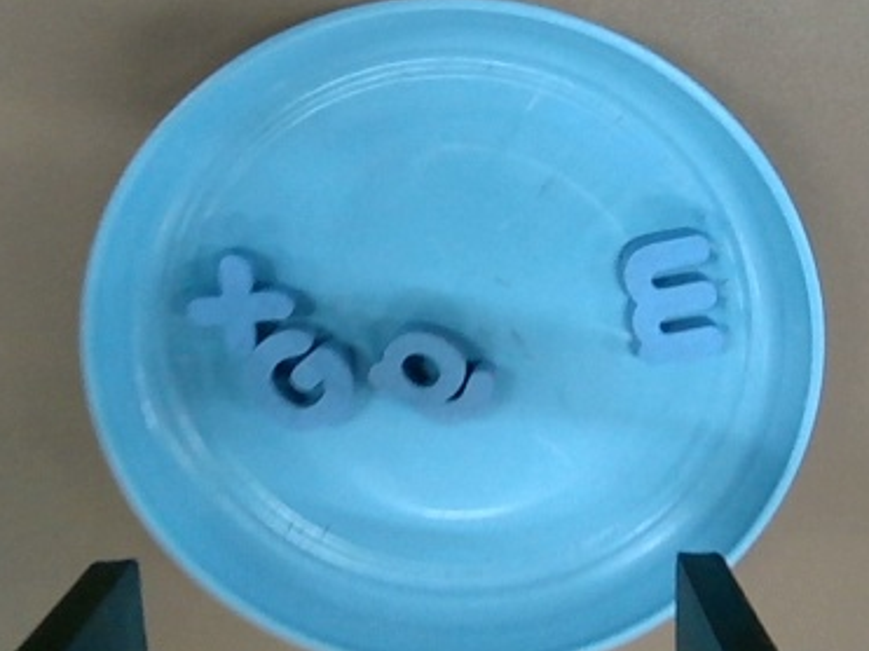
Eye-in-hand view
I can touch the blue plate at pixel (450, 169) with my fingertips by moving 0.007 metres right, 0.070 metres up and 0.090 metres forward.
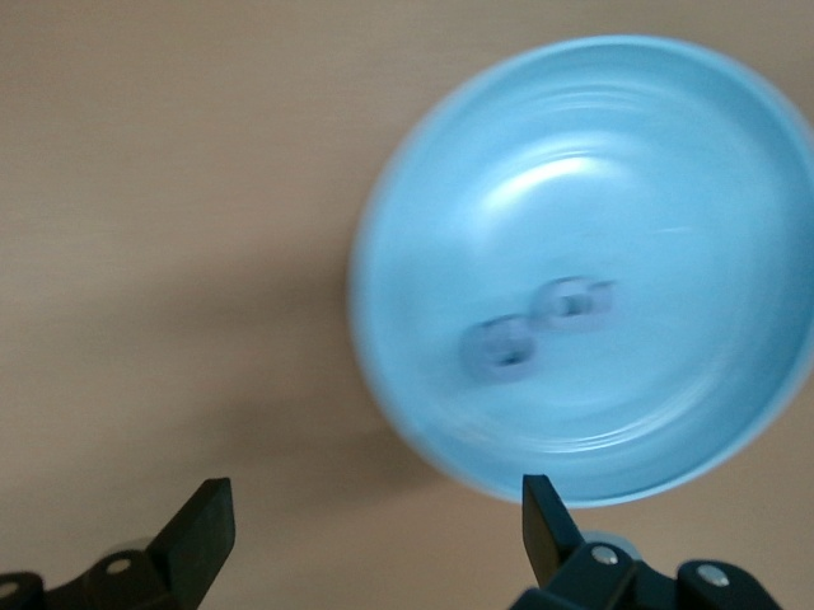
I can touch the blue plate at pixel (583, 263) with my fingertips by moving 0.088 metres right, 0.072 metres up and 0.062 metres forward.
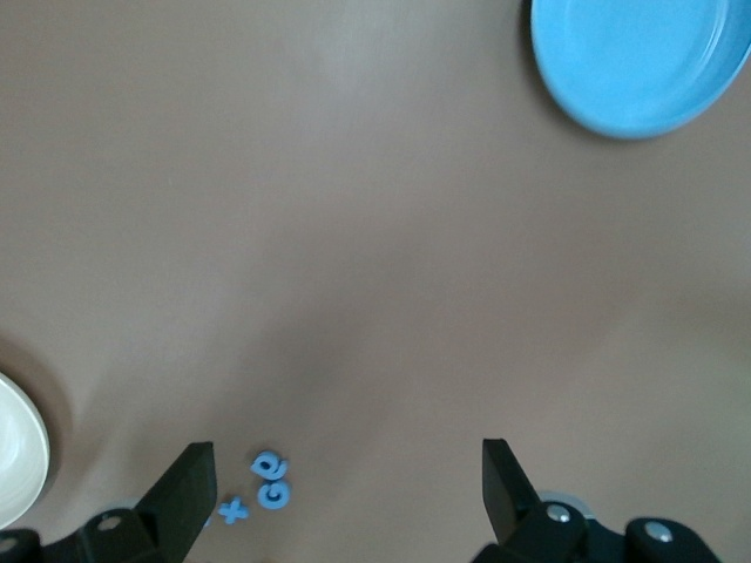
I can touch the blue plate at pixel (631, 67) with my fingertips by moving 0.233 metres right, 0.219 metres up and 0.251 metres forward.
